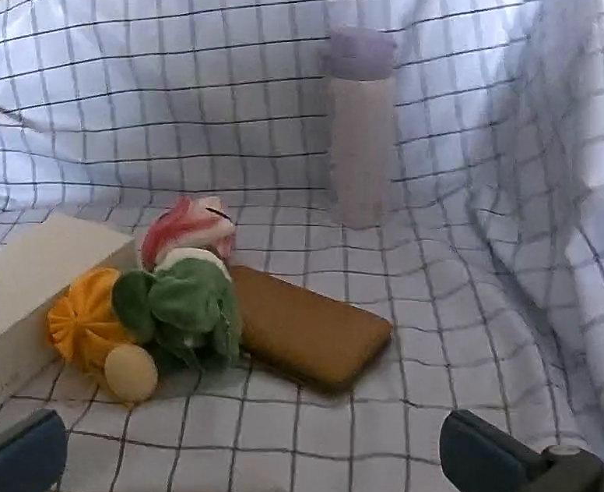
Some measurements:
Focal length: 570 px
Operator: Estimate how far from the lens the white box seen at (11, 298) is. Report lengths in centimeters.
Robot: 37.1 cm
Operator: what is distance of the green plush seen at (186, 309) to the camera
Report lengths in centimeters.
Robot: 34.2 cm
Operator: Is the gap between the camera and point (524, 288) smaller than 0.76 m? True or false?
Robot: True
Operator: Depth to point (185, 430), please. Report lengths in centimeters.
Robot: 33.1 cm
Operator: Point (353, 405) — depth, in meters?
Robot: 0.347 m
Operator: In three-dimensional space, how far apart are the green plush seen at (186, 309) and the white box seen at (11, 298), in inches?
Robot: 5.4 in
